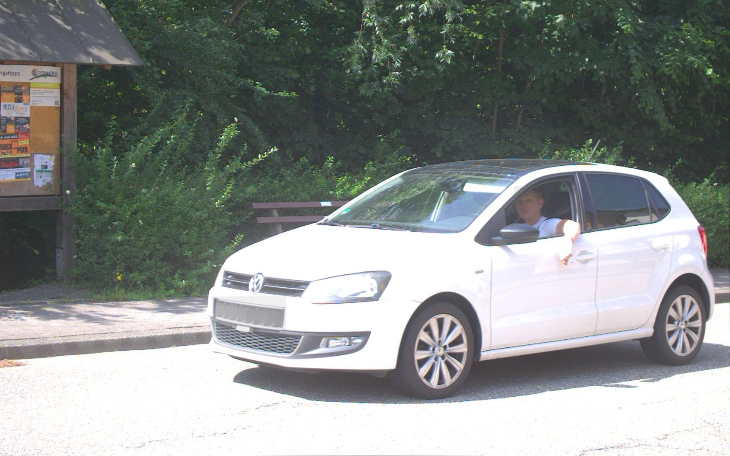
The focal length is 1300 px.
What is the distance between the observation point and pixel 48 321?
9870mm

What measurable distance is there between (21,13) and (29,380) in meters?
4.35

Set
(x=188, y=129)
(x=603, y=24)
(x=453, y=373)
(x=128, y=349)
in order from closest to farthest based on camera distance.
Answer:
1. (x=453, y=373)
2. (x=128, y=349)
3. (x=188, y=129)
4. (x=603, y=24)

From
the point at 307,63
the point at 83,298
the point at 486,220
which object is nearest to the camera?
the point at 486,220

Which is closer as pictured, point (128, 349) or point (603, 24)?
point (128, 349)

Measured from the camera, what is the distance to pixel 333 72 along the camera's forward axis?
58.2 ft

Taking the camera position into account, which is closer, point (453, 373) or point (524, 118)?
point (453, 373)

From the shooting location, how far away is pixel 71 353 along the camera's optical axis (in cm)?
910

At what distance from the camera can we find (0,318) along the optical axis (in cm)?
991

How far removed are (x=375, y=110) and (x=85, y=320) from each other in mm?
8538

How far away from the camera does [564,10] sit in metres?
16.7

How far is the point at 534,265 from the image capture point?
26.8 ft

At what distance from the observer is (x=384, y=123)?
18019 mm

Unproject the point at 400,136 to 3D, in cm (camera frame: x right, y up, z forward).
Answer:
(54, 123, 1852)

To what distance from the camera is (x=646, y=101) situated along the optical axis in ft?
63.3

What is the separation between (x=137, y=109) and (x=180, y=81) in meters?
1.01

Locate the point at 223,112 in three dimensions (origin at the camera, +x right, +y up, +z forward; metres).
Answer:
(-1.56, 1.24, 14.63)

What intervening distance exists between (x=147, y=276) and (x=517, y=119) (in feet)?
30.8

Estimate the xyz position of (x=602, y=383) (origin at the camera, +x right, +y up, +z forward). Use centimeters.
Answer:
(159, -106, 864)

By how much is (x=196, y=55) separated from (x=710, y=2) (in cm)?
698

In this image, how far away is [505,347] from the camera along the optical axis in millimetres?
7940

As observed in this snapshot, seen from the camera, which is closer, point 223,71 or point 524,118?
point 223,71

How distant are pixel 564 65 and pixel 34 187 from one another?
25.8 ft
